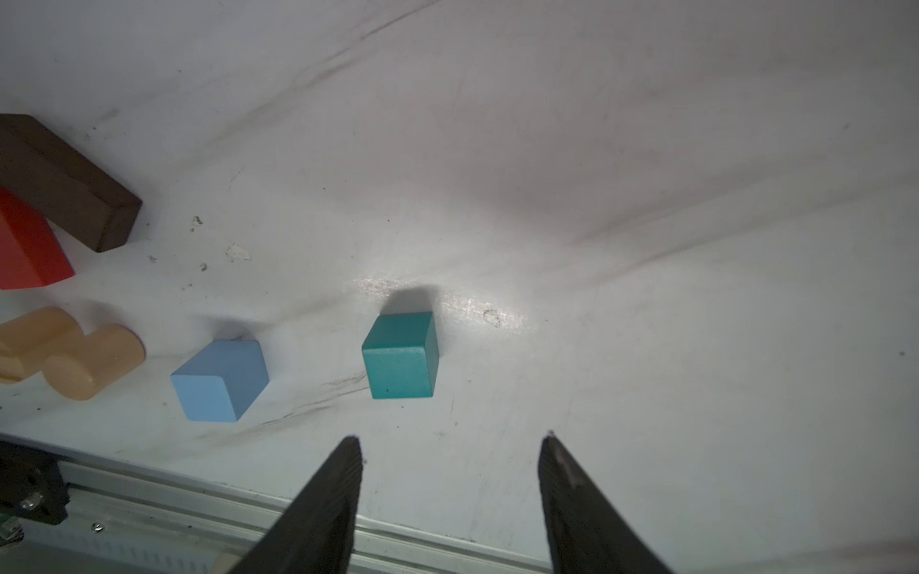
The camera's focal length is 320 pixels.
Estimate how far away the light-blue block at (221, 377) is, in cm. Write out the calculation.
Real size ≈ 4.4 cm
Edges: (208, 344), (238, 419)
Apparent size = √((238 - 208)² + (419 - 344)²) = 81 px
Distance from the camera = focal length × real size / apparent size = 320 × 4.4 / 81 = 17.4 cm
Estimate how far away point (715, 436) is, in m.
0.18
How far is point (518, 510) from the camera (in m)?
0.22
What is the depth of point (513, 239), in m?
0.15
